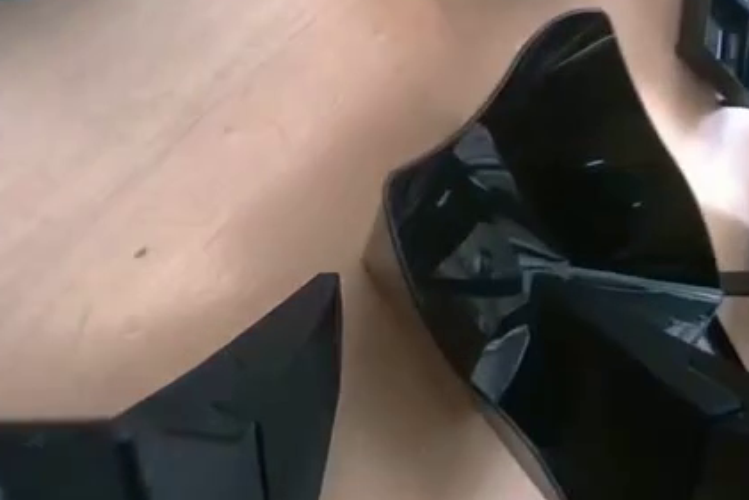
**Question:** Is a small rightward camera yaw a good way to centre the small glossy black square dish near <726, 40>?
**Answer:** yes

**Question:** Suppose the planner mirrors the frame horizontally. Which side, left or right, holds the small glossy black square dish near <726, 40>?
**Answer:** left

